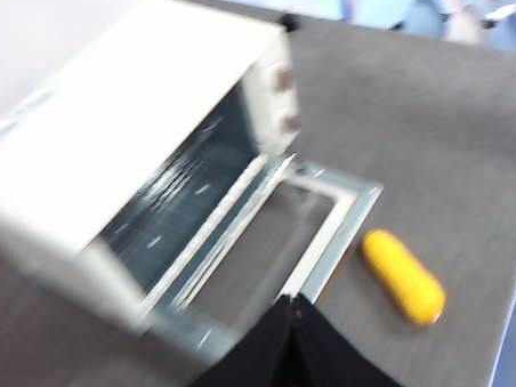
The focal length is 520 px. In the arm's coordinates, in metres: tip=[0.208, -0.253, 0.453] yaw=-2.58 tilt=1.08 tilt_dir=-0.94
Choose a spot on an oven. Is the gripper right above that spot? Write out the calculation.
Oven: at (136, 150)
Spot straight below the gripper: below the image
Error right in the image ≈ -0.186 m
Error up in the image ≈ 0.322 m
Image right, in the arm's axes = (cos(yaw), sin(yaw)) = (cos(-2.58), sin(-2.58)) = (-0.846, -0.533)
Image up, in the arm's axes = (-sin(yaw), cos(yaw)) = (0.533, -0.846)
Move = error right * image right + error up * image up = -0.186 * (-0.846, -0.533) + 0.322 * (0.533, -0.846) = (0.329, -0.173) m
New position = tip + move = (0.208, -0.253) + (0.329, -0.173) = (0.537, -0.426) m
Length of the move = sqrt(0.329^2 + (-0.173)^2) = 0.372 m
Lined up (within 0.02 m)? 0.372 >= 0.02, so no
